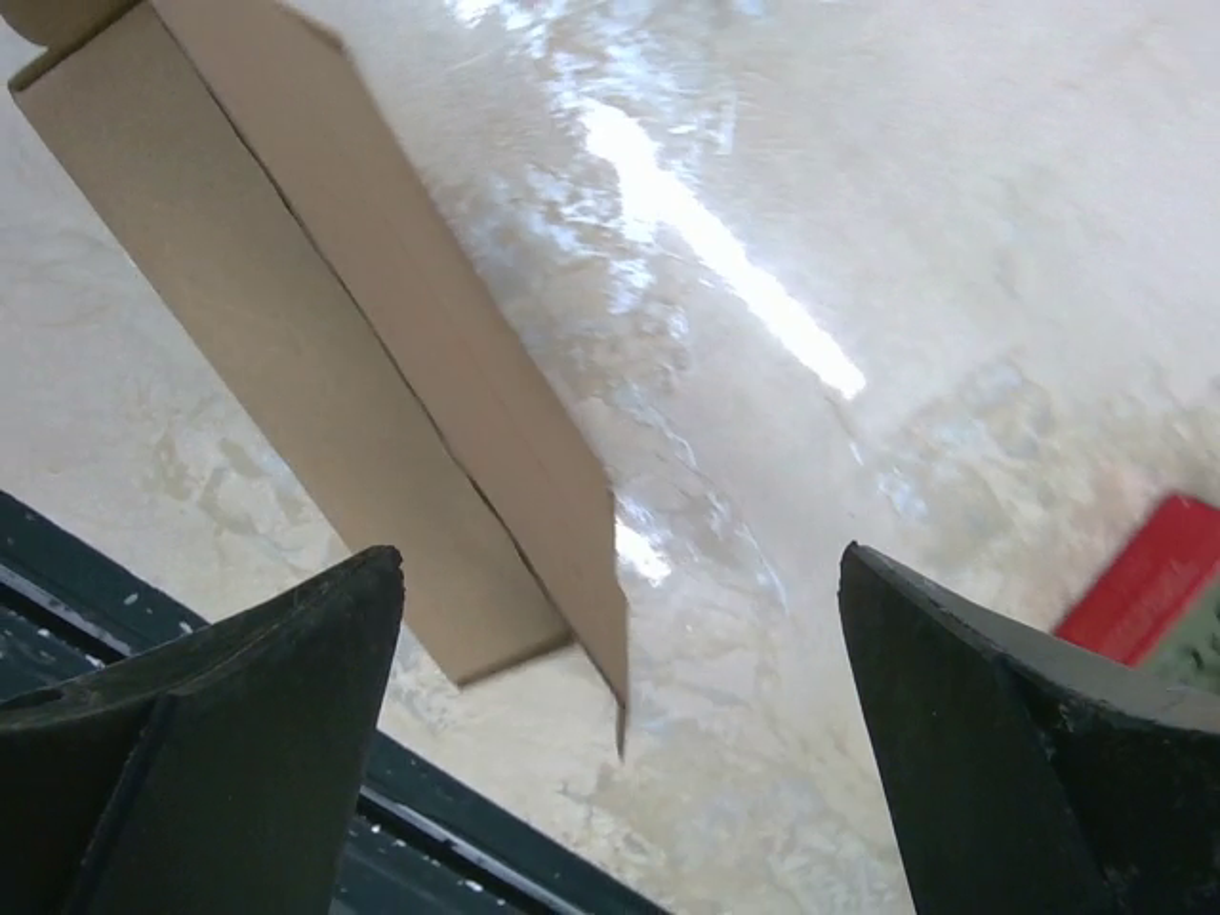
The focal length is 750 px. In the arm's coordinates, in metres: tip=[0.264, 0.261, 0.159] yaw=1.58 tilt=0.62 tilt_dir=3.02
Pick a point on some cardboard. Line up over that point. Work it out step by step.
Cardboard: at (218, 128)
Where the gripper would land: (587, 418)
Error right in the image: about -0.080 m
Error up in the image: about 0.085 m
Image right, in the arm's axes = (cos(yaw), sin(yaw)) = (cos(1.58), sin(1.58)) = (-0.009, 1.000)
Image up, in the arm's axes = (-sin(yaw), cos(yaw)) = (-1.000, -0.009)
Move = error right * image right + error up * image up = -0.080 * (-0.009, 1.000) + 0.085 * (-1.000, -0.009) = (-0.084, -0.081) m
Goal = tip + move = (0.264, 0.261) + (-0.084, -0.081) = (0.180, 0.180) m
Distance to move = sqrt((-0.084)^2 + (-0.081)^2) = 0.117 m
Already lined up (within 0.02 m)? 0.117 >= 0.02, so no
